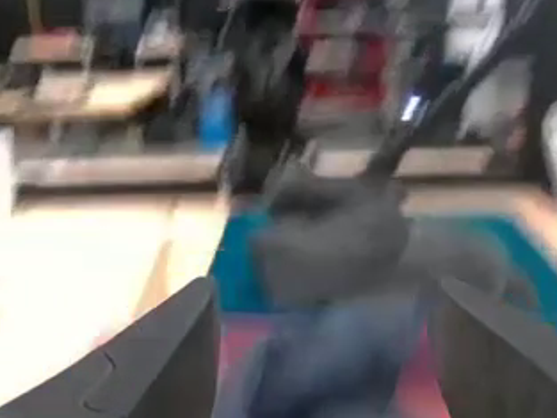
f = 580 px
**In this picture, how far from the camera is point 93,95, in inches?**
The depth is 86.1 in.

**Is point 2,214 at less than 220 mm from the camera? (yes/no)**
No

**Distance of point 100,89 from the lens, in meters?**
The depth is 2.280 m.

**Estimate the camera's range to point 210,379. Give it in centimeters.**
Looks like 9.5 cm.

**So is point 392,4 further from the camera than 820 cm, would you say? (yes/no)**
No

